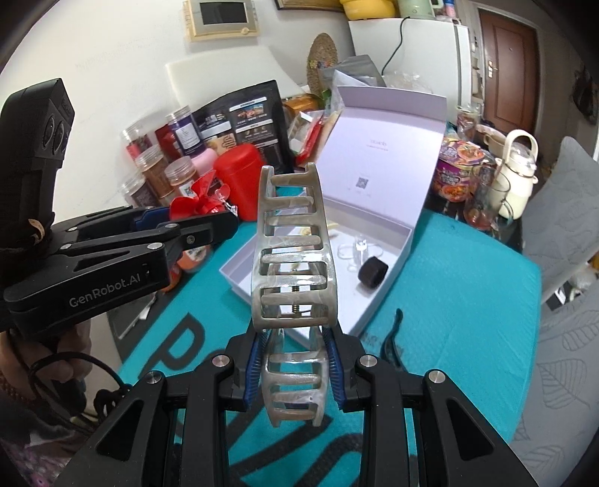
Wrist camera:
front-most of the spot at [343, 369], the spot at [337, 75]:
The spot at [343, 369]
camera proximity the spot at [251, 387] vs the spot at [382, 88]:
The spot at [251, 387]
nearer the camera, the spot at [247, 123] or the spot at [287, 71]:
The spot at [247, 123]
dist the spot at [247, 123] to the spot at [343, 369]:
51 cm
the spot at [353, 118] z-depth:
40 cm
